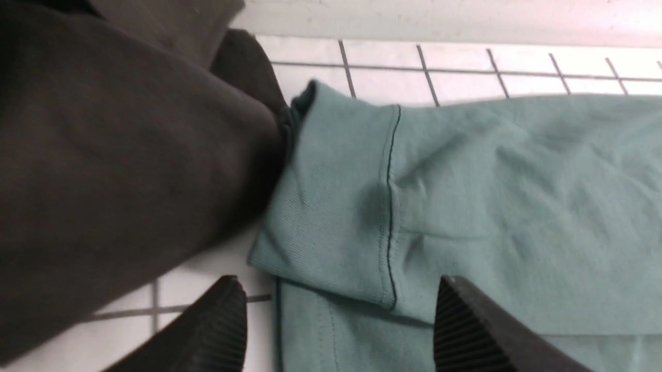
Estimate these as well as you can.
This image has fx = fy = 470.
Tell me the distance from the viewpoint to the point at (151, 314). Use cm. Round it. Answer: roughly 16 centimetres
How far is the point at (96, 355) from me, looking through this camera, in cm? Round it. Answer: roughly 15 centimetres
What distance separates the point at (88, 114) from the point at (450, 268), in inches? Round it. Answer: roughly 6 inches
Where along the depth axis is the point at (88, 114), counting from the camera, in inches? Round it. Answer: roughly 5 inches
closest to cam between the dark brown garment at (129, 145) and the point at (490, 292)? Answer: the dark brown garment at (129, 145)
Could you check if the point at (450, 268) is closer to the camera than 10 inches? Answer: yes
